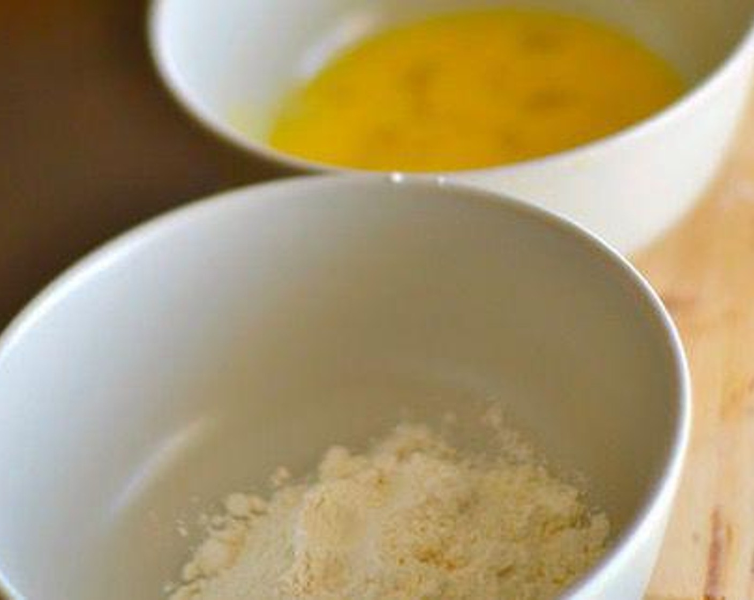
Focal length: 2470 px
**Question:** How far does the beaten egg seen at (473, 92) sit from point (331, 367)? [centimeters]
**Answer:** 9.6 cm

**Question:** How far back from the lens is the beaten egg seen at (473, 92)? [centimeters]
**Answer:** 57.1 cm

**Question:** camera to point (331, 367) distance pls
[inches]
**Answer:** 19.8 in

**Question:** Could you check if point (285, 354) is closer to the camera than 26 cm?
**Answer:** no

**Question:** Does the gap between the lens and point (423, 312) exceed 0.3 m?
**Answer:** yes

